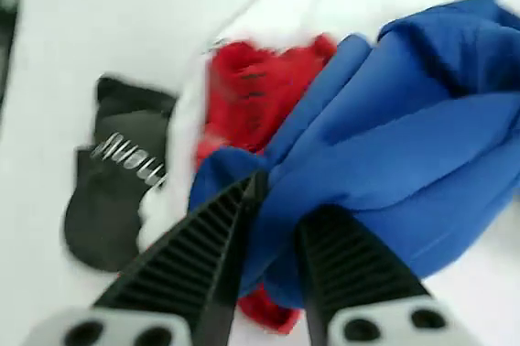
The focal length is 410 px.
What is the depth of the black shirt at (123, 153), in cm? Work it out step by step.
Actual span ≈ 15.2 cm
Edges: (91, 268), (143, 87)
Span in the image = √((143 - 91)² + (268 - 87)²) = 188 px
Distance = focal length · actual span / span in the image = 410 · 15.2 / 188 = 33.1 cm
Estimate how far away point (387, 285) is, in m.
0.087
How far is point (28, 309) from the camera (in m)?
0.392
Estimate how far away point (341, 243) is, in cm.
10.4
